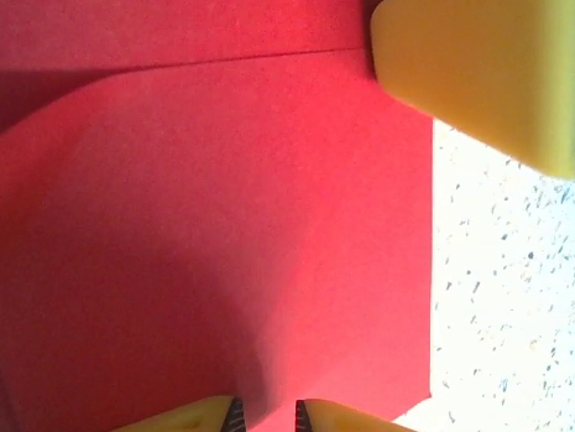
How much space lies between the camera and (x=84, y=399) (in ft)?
0.235

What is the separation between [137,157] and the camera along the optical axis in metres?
0.069

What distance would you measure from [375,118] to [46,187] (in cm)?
6.1

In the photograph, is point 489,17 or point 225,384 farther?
point 225,384

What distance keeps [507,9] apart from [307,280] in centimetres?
5.5

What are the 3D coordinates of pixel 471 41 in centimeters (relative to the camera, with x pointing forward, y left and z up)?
(7.0, -2.6, 2.4)

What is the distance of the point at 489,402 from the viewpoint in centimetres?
15.1

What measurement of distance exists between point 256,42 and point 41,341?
0.056m

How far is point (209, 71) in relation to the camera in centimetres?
7.3

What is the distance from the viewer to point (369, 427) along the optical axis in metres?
0.075

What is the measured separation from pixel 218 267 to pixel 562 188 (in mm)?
114

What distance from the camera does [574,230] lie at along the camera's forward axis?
0.158 m

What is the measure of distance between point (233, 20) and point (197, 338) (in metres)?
0.052

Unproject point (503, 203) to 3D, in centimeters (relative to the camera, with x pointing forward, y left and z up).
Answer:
(13.0, -5.7, 0.3)

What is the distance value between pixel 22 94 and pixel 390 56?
0.193 feet

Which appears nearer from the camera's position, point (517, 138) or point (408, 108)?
point (517, 138)

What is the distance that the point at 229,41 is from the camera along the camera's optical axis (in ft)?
0.244

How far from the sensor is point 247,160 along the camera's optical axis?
8.0cm

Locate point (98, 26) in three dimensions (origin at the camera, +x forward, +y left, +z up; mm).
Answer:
(63, 25, 25)

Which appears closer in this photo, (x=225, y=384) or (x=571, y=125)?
(x=571, y=125)

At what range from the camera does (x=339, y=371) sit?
0.347 ft
